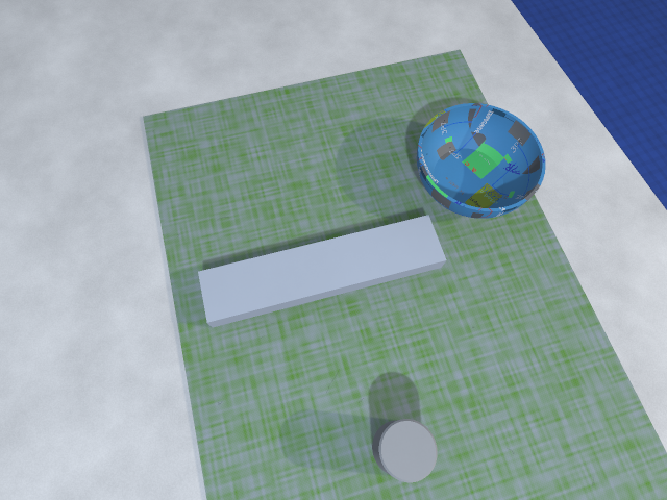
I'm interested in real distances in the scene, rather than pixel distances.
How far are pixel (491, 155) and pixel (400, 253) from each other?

0.11 metres

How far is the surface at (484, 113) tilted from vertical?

7 deg

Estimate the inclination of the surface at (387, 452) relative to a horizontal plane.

2 deg

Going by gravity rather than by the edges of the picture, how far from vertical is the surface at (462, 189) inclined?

90 deg

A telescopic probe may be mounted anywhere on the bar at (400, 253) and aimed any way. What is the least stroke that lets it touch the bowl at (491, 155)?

0.01 metres

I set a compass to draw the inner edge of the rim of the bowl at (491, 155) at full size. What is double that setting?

0.08 metres

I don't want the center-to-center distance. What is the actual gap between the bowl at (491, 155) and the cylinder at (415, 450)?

0.13 metres

